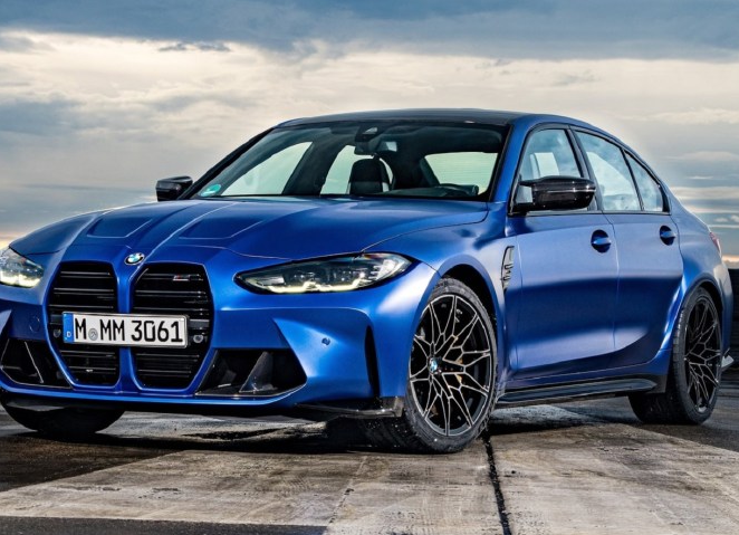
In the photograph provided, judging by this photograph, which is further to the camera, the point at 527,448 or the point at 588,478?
the point at 527,448

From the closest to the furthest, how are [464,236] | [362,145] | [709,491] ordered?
1. [709,491]
2. [464,236]
3. [362,145]

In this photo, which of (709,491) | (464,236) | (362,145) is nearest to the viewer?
(709,491)

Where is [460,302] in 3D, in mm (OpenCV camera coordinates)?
(401, 152, 6772)

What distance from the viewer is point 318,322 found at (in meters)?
6.17

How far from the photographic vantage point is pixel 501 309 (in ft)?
23.3

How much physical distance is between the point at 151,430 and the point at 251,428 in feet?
1.86

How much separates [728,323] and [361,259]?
4.09 meters

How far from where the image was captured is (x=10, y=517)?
4715mm

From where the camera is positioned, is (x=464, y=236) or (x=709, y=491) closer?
(x=709, y=491)

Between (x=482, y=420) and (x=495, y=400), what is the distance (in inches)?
6.8

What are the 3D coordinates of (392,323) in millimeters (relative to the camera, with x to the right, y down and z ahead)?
(93, 228, 6258)

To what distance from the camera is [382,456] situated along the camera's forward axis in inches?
261

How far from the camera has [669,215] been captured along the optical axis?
9247mm

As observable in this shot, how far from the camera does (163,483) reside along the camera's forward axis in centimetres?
556

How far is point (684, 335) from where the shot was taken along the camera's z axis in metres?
8.94

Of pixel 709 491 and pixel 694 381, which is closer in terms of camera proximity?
pixel 709 491

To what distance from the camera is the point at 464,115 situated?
26.9ft

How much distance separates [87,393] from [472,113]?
2859 millimetres

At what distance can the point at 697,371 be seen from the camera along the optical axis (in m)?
9.22

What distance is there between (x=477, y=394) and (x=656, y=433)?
1.84 m

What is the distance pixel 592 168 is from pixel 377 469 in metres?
3.14

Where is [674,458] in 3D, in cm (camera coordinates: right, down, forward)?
(138, 87, 700)
